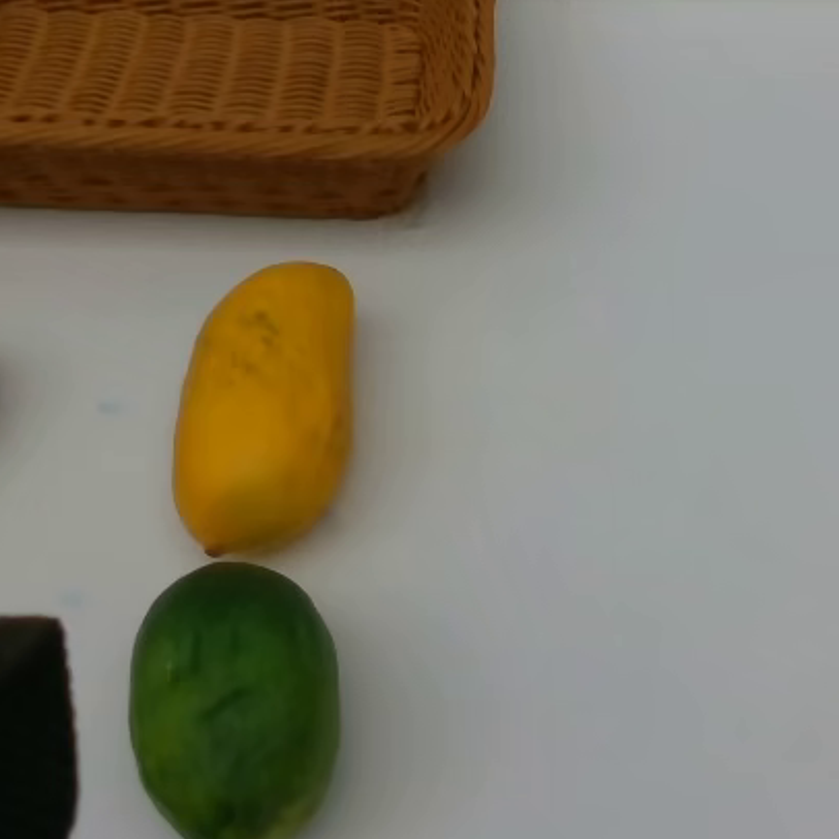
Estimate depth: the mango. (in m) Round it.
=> 0.41 m
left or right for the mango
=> left
